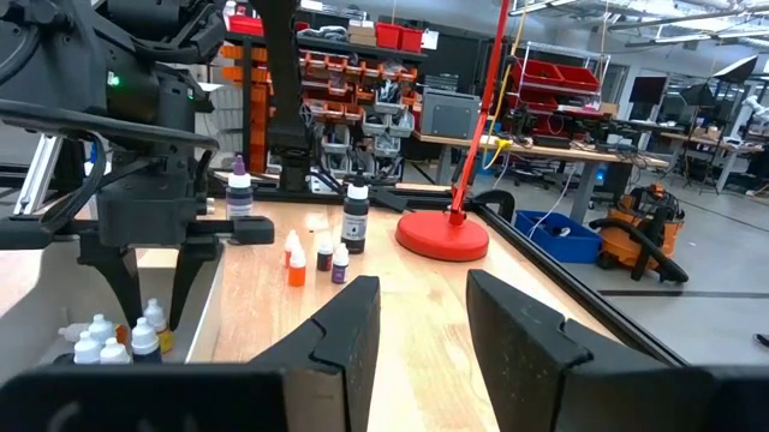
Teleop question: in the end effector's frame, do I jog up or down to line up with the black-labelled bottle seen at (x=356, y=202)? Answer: down
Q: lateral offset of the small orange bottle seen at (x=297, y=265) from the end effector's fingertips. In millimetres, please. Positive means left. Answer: 112
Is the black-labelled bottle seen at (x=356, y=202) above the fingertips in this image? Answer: yes
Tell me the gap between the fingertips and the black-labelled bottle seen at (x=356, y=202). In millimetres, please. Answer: 417
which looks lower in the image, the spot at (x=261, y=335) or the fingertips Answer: the spot at (x=261, y=335)
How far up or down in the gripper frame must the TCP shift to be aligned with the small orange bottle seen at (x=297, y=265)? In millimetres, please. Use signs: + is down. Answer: 148
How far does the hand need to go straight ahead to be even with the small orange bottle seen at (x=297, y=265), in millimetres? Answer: 298
